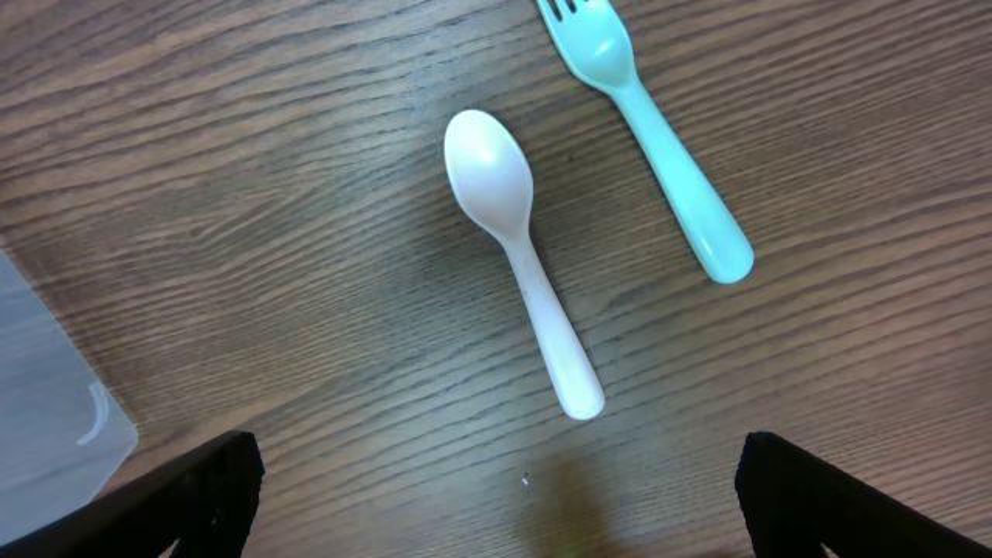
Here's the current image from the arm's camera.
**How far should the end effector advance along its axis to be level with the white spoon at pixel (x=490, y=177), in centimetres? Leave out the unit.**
12.9

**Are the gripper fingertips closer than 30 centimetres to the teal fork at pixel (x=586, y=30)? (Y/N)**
Y.

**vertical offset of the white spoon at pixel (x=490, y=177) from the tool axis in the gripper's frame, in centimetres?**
2.3 up

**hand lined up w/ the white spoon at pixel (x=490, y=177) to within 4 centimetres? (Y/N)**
Y.

